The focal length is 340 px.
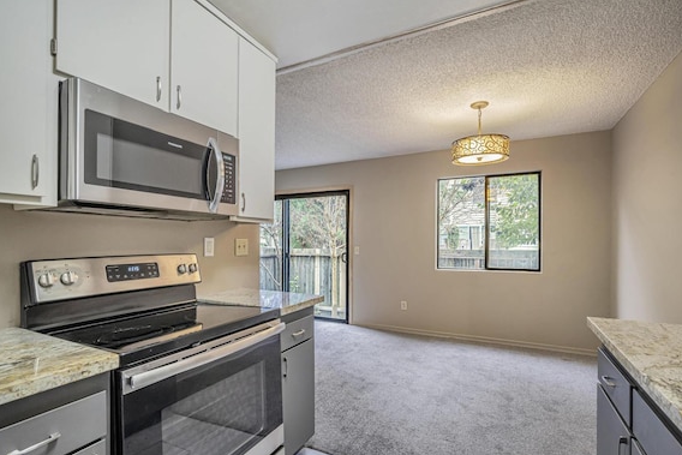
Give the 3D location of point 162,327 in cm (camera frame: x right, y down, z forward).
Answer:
(-68, 38, 129)

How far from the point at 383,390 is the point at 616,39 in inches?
113

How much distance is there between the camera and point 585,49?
2105 mm

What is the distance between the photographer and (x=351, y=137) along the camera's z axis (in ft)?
12.9

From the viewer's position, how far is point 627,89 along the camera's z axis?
2.67 metres

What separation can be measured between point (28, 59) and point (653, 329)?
2.39m

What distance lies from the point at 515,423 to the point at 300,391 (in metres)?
1.55

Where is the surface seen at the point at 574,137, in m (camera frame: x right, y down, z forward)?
(2.62, -1.01, 3.81)

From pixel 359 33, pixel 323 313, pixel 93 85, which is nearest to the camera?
pixel 93 85

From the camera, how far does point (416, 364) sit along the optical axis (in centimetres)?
337

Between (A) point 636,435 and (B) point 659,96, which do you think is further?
(B) point 659,96

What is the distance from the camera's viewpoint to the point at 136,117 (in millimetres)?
1291

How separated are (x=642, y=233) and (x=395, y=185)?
269 cm

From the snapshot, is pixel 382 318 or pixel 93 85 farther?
pixel 382 318

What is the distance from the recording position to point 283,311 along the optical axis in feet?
5.53

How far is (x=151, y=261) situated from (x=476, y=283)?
12.2ft

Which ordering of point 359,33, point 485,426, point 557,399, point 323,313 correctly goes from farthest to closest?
point 323,313 → point 557,399 → point 485,426 → point 359,33

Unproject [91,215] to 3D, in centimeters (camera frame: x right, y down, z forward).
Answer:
(-108, -5, 147)

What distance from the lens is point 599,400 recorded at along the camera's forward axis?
1326 mm

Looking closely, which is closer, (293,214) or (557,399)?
(557,399)

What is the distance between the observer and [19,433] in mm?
734

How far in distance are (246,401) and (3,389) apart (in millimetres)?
864

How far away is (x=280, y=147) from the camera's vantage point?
4.27 metres
